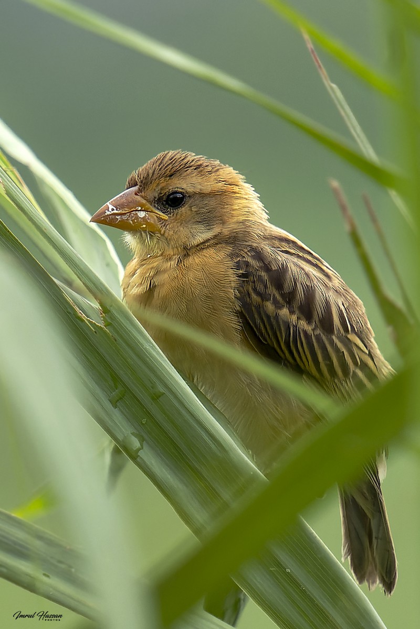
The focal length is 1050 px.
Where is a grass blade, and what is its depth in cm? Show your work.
Pixel: (354, 127)
Edge pixels: (303, 32), (412, 227)
Size in the image = sqrt((412 - 303)^2 + (227 - 32)^2) = 223 px
True size: about 6.9 cm
Depth = focal length * true size / size in the image = 1050 * 6.9 / 223 = 32.5 cm
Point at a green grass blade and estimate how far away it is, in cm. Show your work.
Pixel: (293, 493)
Edge pixels: (164, 617), (412, 380)
Size in the image = sqrt((412 - 164)^2 + (617 - 380)^2) = 343 px
True size: about 7.4 cm
Depth = focal length * true size / size in the image = 1050 * 7.4 / 343 = 22.7 cm
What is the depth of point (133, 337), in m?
0.298
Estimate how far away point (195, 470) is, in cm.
29.1
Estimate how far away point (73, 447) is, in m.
0.230
